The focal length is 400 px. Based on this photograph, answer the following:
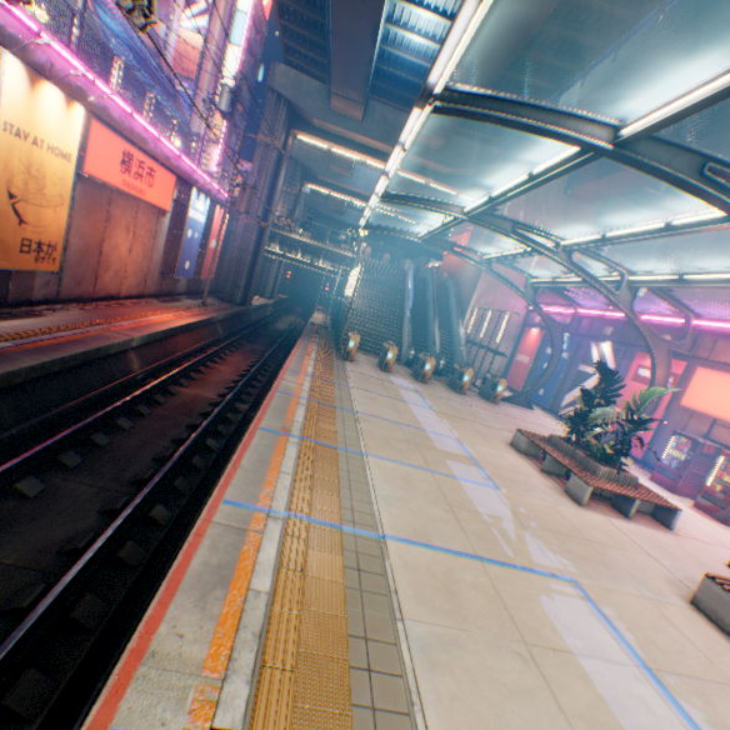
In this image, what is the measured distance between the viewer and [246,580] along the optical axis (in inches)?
167

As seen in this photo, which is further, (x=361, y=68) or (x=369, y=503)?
(x=361, y=68)

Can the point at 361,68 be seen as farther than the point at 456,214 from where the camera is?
Yes

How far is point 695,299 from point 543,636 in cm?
1735

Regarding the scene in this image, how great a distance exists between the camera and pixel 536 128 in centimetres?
658

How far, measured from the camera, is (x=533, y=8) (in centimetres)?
1379

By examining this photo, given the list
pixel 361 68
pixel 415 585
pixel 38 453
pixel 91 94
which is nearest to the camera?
pixel 415 585

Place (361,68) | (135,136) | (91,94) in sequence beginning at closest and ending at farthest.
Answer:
1. (91,94)
2. (135,136)
3. (361,68)

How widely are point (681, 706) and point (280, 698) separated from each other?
4.52 meters

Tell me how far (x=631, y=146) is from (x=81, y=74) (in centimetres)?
1165

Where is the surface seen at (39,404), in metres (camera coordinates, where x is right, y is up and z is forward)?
(-6.79, -0.83, 8.21)

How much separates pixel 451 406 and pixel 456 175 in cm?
1987

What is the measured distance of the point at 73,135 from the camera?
1038cm

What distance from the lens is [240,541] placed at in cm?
480

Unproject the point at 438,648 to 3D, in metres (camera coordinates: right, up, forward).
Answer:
(0.77, -2.97, 4.10)

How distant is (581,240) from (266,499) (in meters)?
12.3

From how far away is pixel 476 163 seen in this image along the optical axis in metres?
27.8

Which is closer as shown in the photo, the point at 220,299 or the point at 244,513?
the point at 244,513

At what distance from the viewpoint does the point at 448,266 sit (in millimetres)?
37697

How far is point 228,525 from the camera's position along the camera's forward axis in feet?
16.5

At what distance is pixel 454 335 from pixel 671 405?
14.6m

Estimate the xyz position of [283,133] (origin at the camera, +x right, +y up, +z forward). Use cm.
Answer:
(-545, 1534, 2700)

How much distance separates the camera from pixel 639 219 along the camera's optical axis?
92.8 feet
